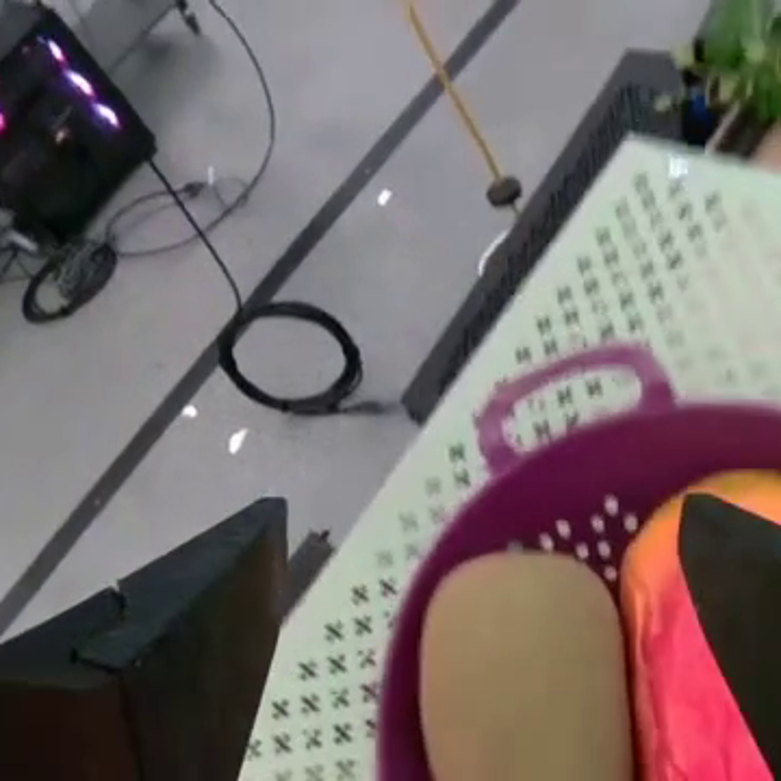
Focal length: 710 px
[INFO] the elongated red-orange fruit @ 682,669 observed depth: 15.6 centimetres.
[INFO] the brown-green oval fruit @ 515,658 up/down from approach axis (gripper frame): Down: 5.3 centimetres.
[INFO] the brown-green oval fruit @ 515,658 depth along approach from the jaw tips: 3.1 centimetres.
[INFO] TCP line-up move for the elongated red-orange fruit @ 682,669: Right: 4.9 centimetres and down: 5.5 centimetres.
